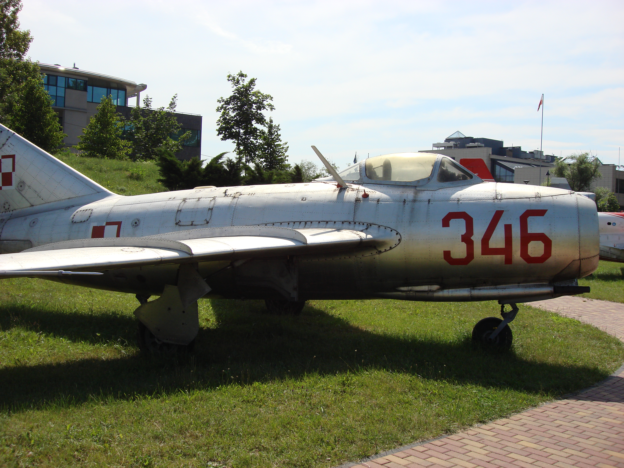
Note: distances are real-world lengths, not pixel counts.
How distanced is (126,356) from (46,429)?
2733 mm

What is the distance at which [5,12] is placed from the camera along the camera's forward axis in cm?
3216

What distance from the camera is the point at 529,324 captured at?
32.1ft

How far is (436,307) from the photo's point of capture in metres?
11.5

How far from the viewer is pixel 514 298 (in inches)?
271

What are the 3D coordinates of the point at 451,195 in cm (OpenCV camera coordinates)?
(218, -61, 723)

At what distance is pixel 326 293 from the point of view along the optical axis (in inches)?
302

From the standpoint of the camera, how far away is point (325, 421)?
4578 millimetres

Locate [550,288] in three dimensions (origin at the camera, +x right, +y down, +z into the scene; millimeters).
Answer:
(3476, 798, 6773)

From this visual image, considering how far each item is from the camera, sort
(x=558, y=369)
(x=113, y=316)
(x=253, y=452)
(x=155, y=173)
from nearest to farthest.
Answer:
(x=253, y=452) → (x=558, y=369) → (x=113, y=316) → (x=155, y=173)

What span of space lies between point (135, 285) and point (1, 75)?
24880 mm

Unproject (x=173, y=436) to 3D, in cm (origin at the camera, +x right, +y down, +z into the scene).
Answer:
(-126, 185, 424)

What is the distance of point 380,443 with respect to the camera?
13.7 feet

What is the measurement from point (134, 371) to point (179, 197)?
3.57m

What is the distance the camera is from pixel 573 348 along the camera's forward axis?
7.89 metres

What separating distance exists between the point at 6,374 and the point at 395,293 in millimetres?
5439

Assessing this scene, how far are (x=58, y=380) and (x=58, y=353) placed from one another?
49.6 inches

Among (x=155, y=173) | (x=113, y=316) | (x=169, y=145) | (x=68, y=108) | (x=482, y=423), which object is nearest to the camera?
(x=482, y=423)

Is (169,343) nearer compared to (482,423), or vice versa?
(482,423)

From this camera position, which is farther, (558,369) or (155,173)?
(155,173)

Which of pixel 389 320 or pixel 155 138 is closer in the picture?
pixel 389 320

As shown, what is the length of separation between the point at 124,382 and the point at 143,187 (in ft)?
63.7

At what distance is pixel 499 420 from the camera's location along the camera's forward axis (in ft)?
15.8
